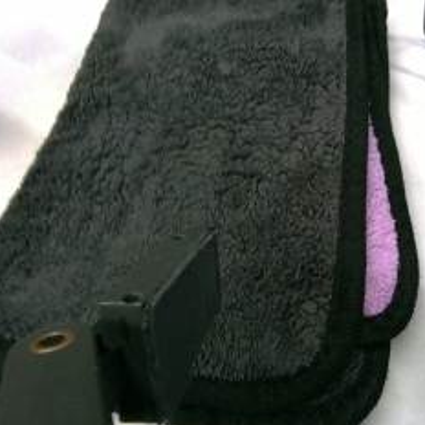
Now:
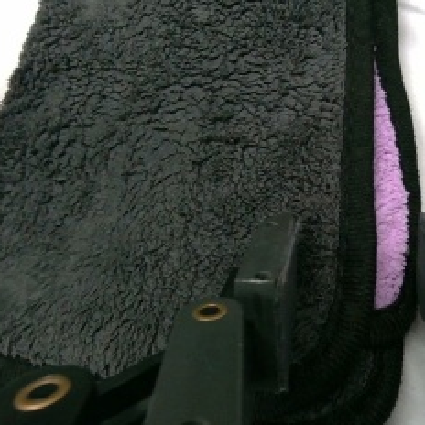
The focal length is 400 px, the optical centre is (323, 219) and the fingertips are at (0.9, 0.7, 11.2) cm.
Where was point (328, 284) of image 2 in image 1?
[326, 296]
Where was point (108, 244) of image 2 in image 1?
[139, 257]
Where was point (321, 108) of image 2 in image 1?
[324, 152]
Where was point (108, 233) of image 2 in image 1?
[140, 247]
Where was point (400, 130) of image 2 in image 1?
[389, 170]
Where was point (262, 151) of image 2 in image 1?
[274, 184]
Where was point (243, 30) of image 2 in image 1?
[260, 83]
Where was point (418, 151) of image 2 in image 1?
[406, 187]
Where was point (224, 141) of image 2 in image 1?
[242, 175]
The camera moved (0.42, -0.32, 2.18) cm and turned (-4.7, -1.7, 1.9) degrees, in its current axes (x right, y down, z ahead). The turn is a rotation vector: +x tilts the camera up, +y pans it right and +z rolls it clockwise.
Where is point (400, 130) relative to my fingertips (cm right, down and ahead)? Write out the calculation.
In image 1: (389, 170)
Lens distortion: small
Without the rotation = (389, 170) rotated by (4.7, 1.7, -1.9) degrees = (400, 134)
Parallax in y = 134 - 130 = 4 px, too small to triangulate
Depth ~ 11.2 cm
Right of the camera = (x - centre x) * depth / focal length = (400 - 323) * 11.2 / 400 = 2.2 cm
Down from the camera = (y - centre y) * depth / focal length = (130 - 219) * 11.2 / 400 = -2.5 cm
From the fingertips = (right, down, depth) - fingertips = (2.2, -2.5, 11.2) - (0.9, 0.7, 11.2) = (1.3, -3.2, 0.0) cm
If I closed now, would that point be between the fingertips? no
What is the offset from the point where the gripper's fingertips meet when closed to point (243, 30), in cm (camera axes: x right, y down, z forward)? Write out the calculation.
In image 1: (260, 83)
Lens distortion: small
Without the rotation = (260, 83) rotated by (4.7, 1.7, -1.9) degrees = (265, 48)
Parallax in x = 265 - 243 = 22 px
Pixels from centre = 265 - 323 = -58 px
Depth = (focal length * move right - pixels from centre * move ahead) / parallax = (400 * 0.42 - (-58) * 2.18) / 22 = (168 - (-126.44)) / 22 = 294.44 / 22 = 13.4 cm
Right of the camera = (x - centre x) * depth / focal length = (243 - 323) * 13.4 / 400 = -2.7 cm
Down from the camera = (y - centre y) * depth / focal length = (30 - 219) * 13.4 / 400 = -6.3 cm
From the fingertips = (right, down, depth) - fingertips = (-2.7, -6.3, 13.4) - (0.9, 0.7, 11.2) = (-3.6, -7.0, 2.2) cm
If I closed now, would that point be between the fingertips? no
